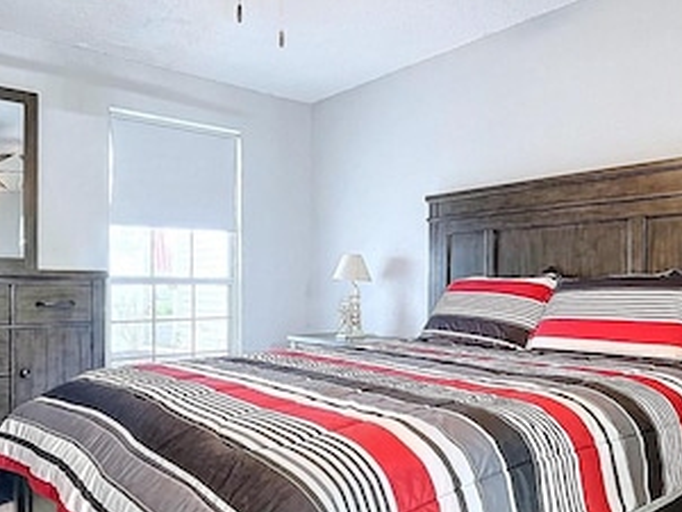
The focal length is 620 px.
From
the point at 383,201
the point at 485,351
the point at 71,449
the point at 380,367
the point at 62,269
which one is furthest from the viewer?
the point at 383,201

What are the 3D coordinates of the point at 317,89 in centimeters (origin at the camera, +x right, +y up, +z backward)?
(-17, 124, -474)

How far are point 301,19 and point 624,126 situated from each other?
1.81 metres

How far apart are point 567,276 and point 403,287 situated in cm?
131

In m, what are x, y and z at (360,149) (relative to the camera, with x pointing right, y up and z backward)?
(0.15, 0.78, -4.63)

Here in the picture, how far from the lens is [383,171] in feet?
14.5

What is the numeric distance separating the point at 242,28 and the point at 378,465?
3.07 metres

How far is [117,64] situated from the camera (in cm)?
406

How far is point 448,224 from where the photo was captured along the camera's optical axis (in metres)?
3.81

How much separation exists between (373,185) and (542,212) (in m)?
1.50

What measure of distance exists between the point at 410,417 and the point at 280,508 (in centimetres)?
44

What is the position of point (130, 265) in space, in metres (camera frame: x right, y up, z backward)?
(-1.40, -0.07, -4.17)

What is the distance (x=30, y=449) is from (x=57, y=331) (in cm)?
170

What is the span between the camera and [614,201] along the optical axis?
2.97 meters

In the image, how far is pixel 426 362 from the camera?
2.36 m

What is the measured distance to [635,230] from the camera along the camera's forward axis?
2.90m

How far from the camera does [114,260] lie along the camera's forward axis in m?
4.09

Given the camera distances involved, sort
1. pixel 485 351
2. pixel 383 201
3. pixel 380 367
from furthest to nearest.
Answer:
pixel 383 201
pixel 485 351
pixel 380 367

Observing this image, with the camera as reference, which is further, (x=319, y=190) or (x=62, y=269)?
(x=319, y=190)

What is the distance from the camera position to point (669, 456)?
5.90 ft

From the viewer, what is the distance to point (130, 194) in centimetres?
414

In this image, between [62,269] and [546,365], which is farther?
[62,269]

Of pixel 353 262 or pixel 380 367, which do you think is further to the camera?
pixel 353 262
